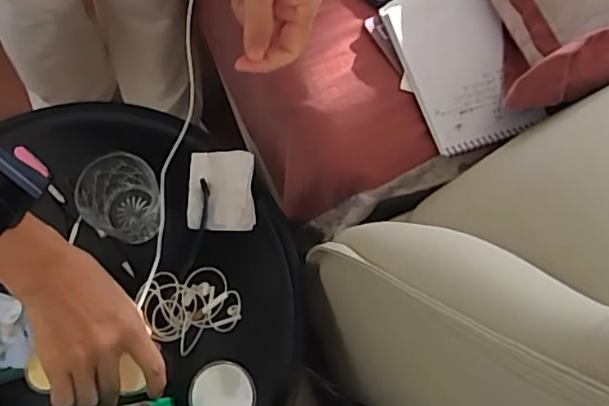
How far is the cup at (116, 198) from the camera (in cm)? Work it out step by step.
Endpoints: (121, 151), (121, 243)
Real size: about 10.0 cm
Apparent size = 243 - 151 = 92 px
Focal length: about 570 px
Distance from the camera = focal length * real size / apparent size = 570 * 10.0 / 92 = 62.0 cm
